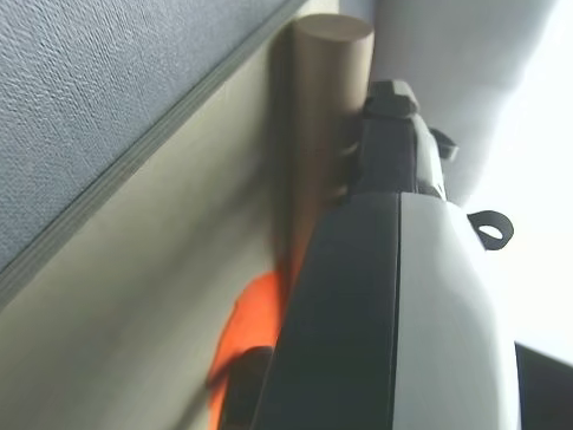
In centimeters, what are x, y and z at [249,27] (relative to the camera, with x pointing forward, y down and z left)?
(12.0, -5.7, 1.1)

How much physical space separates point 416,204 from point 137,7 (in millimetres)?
70

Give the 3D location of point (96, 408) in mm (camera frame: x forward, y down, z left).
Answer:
(100, 49, 49)

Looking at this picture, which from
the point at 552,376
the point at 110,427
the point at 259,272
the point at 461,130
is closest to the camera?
the point at 110,427

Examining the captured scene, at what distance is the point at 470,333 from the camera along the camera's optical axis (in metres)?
0.058

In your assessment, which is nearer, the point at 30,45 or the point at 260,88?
the point at 30,45

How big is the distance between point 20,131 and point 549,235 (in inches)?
15.13

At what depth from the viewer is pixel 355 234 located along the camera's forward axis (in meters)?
0.073

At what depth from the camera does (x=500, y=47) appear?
0.223 m

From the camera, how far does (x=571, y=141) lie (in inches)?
10.02

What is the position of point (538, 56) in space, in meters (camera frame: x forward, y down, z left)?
(0.218, -0.098, -0.153)

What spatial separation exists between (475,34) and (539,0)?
0.122 ft

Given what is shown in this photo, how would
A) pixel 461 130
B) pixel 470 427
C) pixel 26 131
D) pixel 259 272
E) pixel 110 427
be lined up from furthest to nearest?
pixel 461 130 → pixel 259 272 → pixel 110 427 → pixel 26 131 → pixel 470 427

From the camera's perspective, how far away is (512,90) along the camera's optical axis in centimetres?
23.9

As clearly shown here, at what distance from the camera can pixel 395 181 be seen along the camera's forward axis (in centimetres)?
8.6

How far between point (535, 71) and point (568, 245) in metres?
0.186

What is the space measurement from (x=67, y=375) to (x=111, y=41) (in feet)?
0.236

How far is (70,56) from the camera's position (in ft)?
0.240

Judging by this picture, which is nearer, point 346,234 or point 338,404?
point 338,404

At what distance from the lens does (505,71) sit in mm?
232

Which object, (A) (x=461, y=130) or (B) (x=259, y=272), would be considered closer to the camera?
(B) (x=259, y=272)

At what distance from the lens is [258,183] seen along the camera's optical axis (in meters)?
0.146

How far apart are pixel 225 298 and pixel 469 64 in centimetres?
21.1
